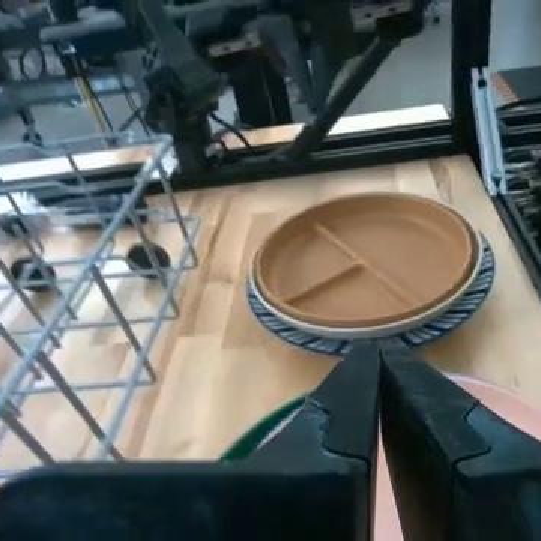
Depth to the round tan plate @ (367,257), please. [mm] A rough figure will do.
Around 437 mm.
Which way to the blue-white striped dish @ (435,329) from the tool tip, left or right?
Right.
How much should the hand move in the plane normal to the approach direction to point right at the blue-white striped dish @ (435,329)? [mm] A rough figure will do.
Right: 62 mm, down: 101 mm.
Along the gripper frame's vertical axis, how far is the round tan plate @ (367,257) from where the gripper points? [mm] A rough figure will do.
Down: 79 mm.
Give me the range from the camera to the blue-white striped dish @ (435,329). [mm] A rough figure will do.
Around 350 mm.
